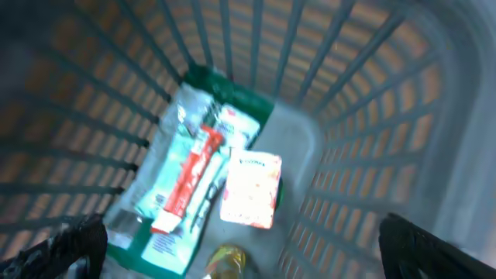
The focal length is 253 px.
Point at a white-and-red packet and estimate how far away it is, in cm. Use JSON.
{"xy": [249, 188], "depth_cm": 24.7}
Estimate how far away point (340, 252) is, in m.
0.197
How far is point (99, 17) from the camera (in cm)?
21.0
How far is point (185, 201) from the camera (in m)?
0.317
